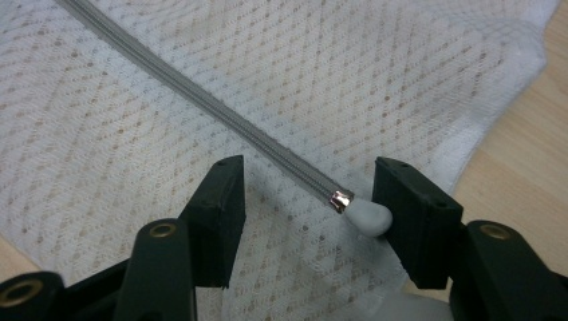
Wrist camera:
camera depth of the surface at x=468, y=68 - 13.1 centimeters
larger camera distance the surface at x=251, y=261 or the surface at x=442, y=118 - the surface at x=442, y=118
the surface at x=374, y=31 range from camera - 14.0 centimeters
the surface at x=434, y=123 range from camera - 12.7 centimeters
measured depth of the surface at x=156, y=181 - 11.7 centimeters
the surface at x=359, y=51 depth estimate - 13.8 centimeters
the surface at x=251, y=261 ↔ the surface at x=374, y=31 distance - 11.9 centimeters
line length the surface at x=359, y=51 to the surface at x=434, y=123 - 4.8 centimeters
